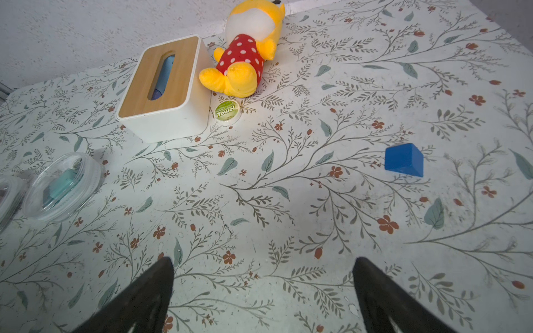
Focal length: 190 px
To be level with the dark blue block, the gripper must still advance 14 centimetres.
